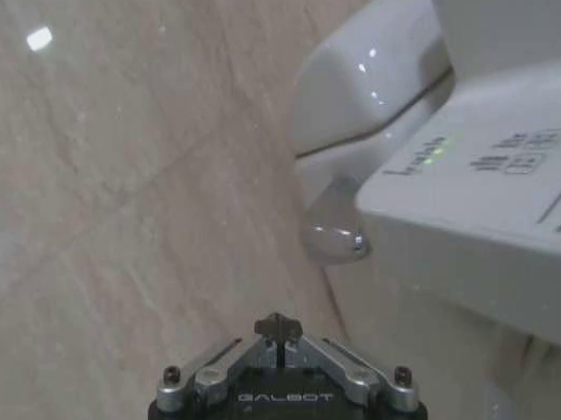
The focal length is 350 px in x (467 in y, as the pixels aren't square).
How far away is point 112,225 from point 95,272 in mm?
39

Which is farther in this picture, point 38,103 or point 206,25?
point 206,25

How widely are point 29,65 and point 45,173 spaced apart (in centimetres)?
7.9

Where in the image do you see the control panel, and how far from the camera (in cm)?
(494, 195), 13.6 cm

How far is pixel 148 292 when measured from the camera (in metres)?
0.350

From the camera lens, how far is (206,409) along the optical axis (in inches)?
4.38

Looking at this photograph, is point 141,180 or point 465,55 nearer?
point 465,55

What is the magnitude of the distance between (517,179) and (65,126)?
0.363 m

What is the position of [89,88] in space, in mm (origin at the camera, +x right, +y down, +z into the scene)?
(-193, -92, 334)

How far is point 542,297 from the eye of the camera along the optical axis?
115 mm

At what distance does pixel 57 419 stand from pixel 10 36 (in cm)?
28.8

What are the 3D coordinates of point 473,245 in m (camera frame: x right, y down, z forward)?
(0.072, 0.010, 0.131)

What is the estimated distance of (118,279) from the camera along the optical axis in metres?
0.340

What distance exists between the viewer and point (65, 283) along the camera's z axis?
0.323 m

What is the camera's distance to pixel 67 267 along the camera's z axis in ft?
1.062

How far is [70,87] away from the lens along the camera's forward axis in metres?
0.327

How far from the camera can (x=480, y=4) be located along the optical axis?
18.5 cm

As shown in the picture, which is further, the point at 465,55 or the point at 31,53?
the point at 31,53
